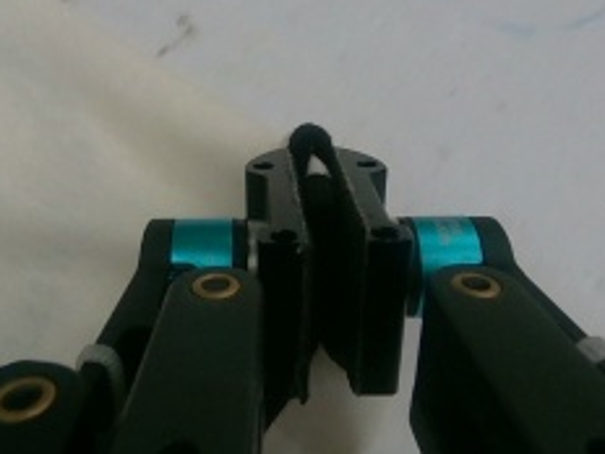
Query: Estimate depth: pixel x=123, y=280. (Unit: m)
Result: 0.115 meters.
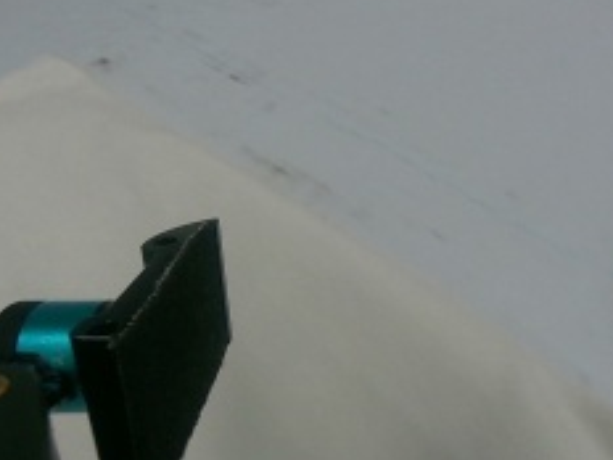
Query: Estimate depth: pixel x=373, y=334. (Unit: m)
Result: 0.199 meters.
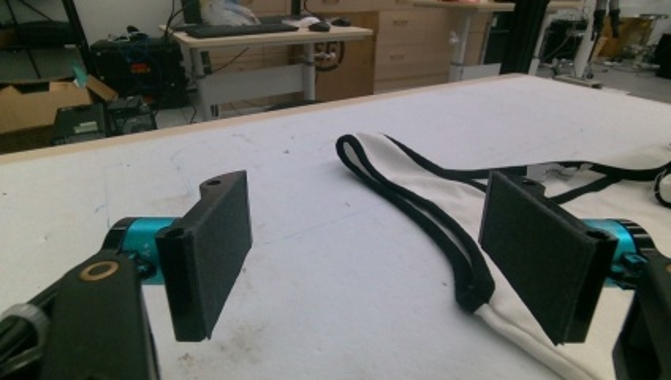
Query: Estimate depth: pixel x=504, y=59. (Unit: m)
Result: 1.289 meters.
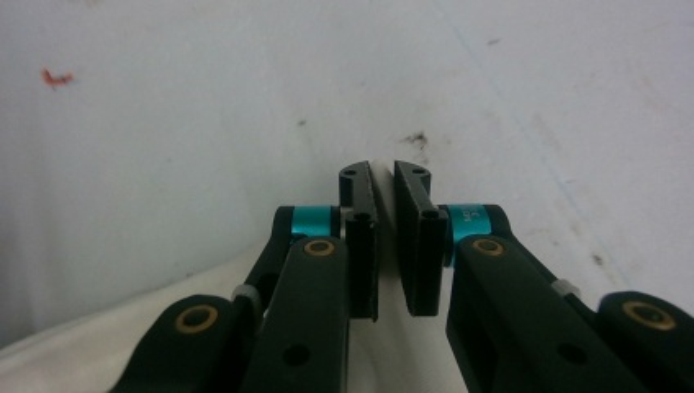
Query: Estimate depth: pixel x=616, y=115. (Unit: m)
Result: 0.142 meters.
